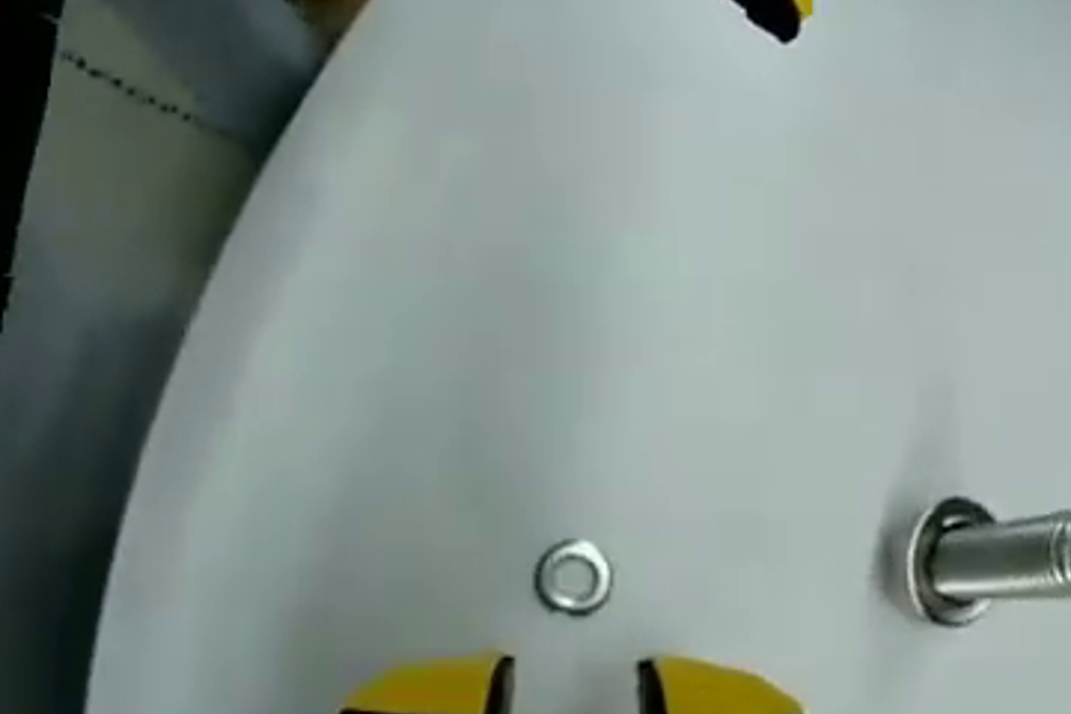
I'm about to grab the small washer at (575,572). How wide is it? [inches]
about 0.7 in
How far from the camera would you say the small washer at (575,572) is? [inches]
about 6.0 in
